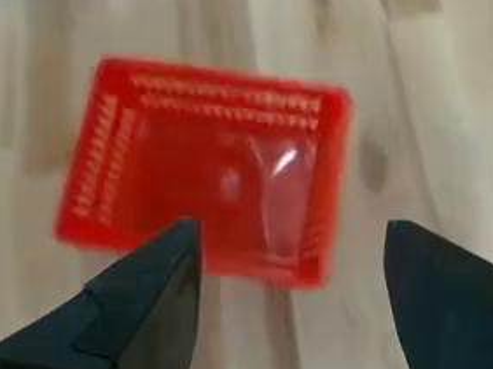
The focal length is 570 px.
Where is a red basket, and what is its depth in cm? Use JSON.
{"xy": [210, 146], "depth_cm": 38.6}
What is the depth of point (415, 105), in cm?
38.2
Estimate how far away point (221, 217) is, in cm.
37.2
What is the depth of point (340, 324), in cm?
34.7
